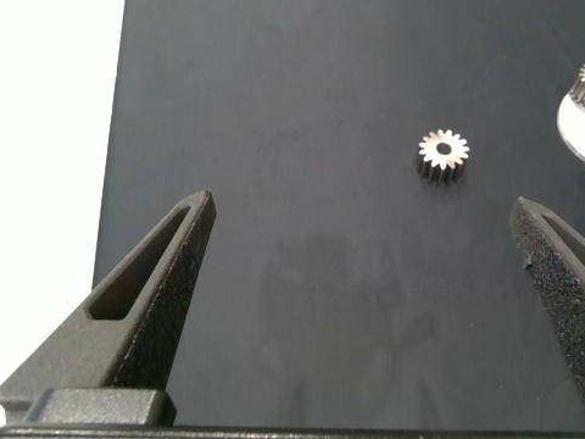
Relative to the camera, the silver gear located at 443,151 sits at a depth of 40.1 cm.
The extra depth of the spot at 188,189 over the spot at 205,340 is 8.3 cm.
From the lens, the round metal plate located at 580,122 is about 41.3 cm away.
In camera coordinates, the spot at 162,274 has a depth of 8.9 cm.
